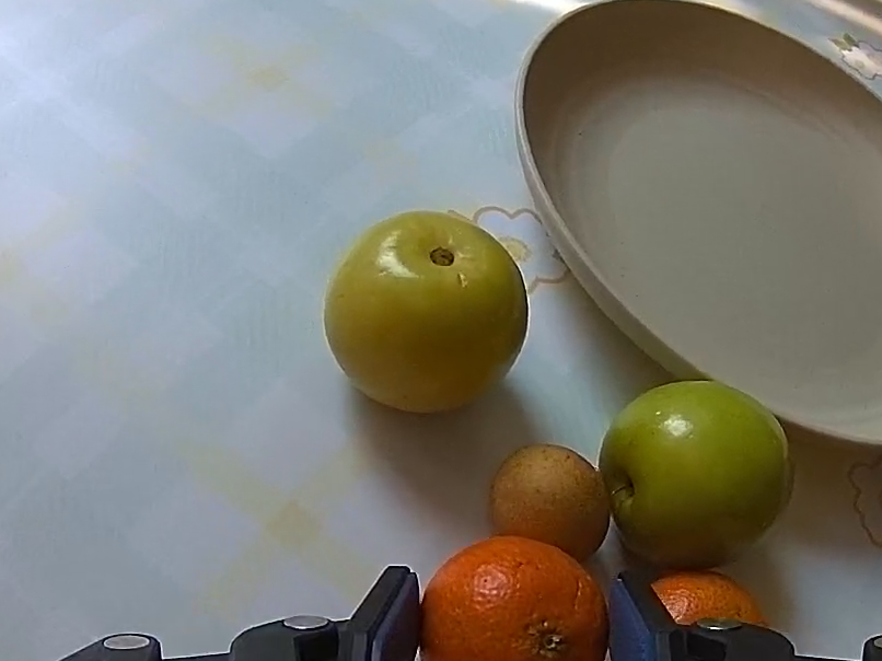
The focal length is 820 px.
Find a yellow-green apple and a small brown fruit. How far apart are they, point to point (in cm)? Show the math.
Yellow-green apple: pixel (427, 311), depth ≈ 17.4 cm
Small brown fruit: pixel (549, 499), depth ≈ 17.8 cm
Difference across the image ≈ 4.9 cm
Depth difference = 17.8 − 17.4 = 0.4 cm
Distance = √(difference across the image² + depth difference²) = √(4.9² + 0.4²) = 4.9 cm
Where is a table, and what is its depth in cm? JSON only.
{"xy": [66, 114], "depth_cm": 21.7}
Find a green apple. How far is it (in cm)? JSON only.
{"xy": [695, 475], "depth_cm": 17.4}
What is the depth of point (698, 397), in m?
0.18
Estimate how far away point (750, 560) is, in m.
0.21
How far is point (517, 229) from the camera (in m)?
0.24
